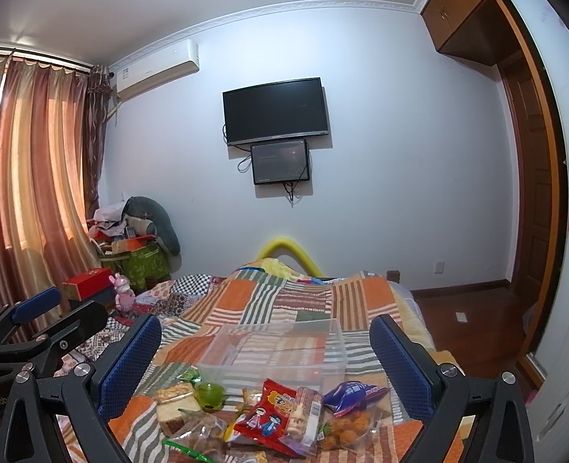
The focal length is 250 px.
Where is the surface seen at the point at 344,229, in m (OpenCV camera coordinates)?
(0.433, -0.020, 1.766)

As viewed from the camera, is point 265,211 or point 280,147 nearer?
point 280,147

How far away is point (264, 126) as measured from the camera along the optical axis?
5.340ft

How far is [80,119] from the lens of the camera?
150.7 centimetres

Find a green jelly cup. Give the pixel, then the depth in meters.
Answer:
[210,394], 0.337 meters

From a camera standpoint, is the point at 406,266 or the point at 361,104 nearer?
the point at 361,104

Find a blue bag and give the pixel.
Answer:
[352,396]

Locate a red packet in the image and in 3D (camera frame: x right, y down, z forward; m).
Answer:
[267,414], at (-0.018, 0.244, 0.269)

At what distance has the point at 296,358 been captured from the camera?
47.5 centimetres

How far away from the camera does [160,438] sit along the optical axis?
0.829 ft

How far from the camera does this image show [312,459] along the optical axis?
21.3cm

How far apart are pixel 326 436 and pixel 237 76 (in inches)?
81.18

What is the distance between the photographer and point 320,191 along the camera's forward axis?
173.7 centimetres

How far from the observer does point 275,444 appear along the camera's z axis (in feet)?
0.756

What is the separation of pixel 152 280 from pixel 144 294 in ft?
0.412

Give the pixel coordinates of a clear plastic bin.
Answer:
(271, 350)

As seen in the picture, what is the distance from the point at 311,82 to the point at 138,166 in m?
1.581

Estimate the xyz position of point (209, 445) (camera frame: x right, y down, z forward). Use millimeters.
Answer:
(-89, 269, 218)

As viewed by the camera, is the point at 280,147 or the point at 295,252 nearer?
the point at 280,147

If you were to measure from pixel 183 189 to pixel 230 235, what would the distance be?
53.6 centimetres

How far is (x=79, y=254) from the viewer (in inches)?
57.41
